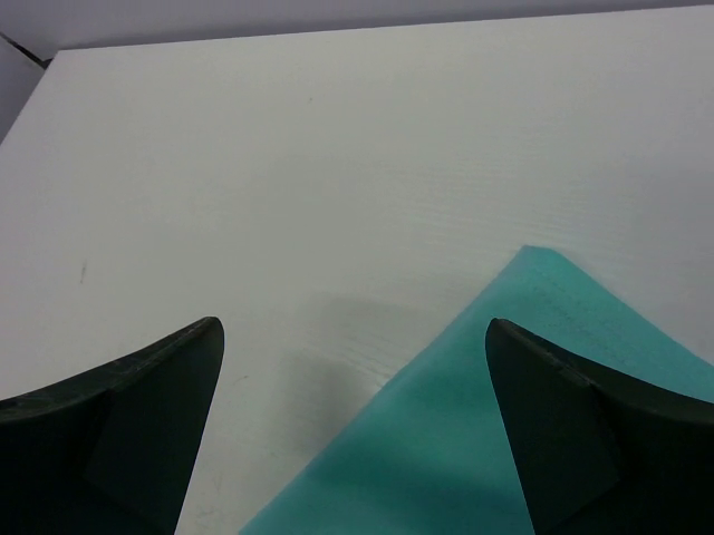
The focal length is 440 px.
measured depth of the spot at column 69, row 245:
0.292 m
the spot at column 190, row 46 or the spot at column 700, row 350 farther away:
the spot at column 190, row 46
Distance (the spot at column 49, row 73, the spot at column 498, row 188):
0.441 m
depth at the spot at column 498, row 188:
0.188 m
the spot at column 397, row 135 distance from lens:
0.220 m
